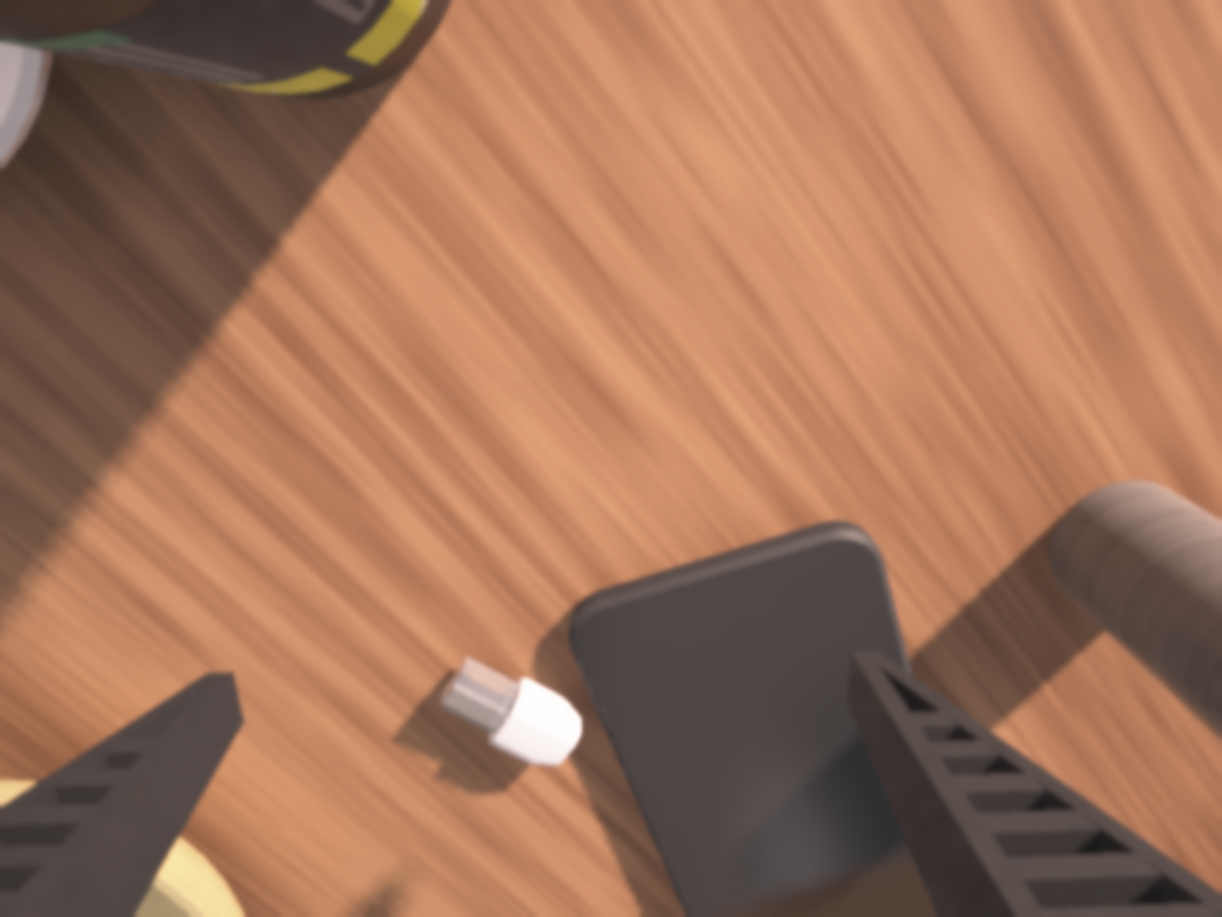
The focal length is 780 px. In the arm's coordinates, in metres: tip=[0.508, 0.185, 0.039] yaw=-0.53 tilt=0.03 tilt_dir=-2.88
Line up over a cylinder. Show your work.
Cylinder: pixel (1151, 583)
Where the gripper would land: (568, 503)
Gap right in the picture: about 0.115 m
Gap up in the picture: about -0.006 m
Picture right, in the arm's axes = (cos(yaw), sin(yaw)) = (cos(-0.53), sin(-0.53)) = (0.863, -0.506)
Picture up, in the arm's axes = (-sin(yaw), cos(yaw)) = (0.506, 0.863)
Move = gap right * picture right + gap up * picture up = 0.115 * (0.863, -0.506) + (-0.006) * (0.506, 0.863) = (0.096, -0.063) m
Goal = tip + move = (0.508, 0.185) + (0.096, -0.063) = (0.604, 0.122) m
Length of the move = sqrt(0.096^2 + (-0.063)^2) = 0.115 m
Lined up to begin with (within 0.02 m)? 0.115 >= 0.02, so no
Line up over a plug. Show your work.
Plug: pixel (514, 712)
Where the gripper would land: (568, 503)
Gap right in the picture: about -0.014 m
Gap up in the picture: about -0.049 m
Picture right, in the arm's axes = (cos(yaw), sin(yaw)) = (cos(-0.53), sin(-0.53)) = (0.863, -0.506)
Picture up, in the arm's axes = (-sin(yaw), cos(yaw)) = (0.506, 0.863)
Move = gap right * picture right + gap up * picture up = -0.014 * (0.863, -0.506) + (-0.049) * (0.506, 0.863) = (-0.037, -0.035) m
Goal = tip + move = (0.508, 0.185) + (-0.037, -0.035) = (0.471, 0.150) m
Length of the move = sqrt((-0.037)^2 + (-0.035)^2) = 0.051 m
Lined up to begin with (within 0.02 m)? 0.051 >= 0.02, so no
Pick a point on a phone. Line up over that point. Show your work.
Phone: pixel (755, 724)
Where the gripper would land: (568, 503)
Gap right in the picture: about 0.044 m
Gap up in the picture: about -0.058 m
Picture right, in the arm's axes = (cos(yaw), sin(yaw)) = (cos(-0.53), sin(-0.53)) = (0.863, -0.506)
Picture up, in the arm's axes = (-sin(yaw), cos(yaw)) = (0.506, 0.863)
Move = gap right * picture right + gap up * picture up = 0.044 * (0.863, -0.506) + (-0.058) * (0.506, 0.863) = (0.009, -0.072) m
Goal = tip + move = (0.508, 0.185) + (0.009, -0.072) = (0.517, 0.113) m
Length of the move = sqrt(0.009^2 + (-0.072)^2) = 0.073 m
Lined up to begin with (within 0.02 m)? 0.073 >= 0.02, so no
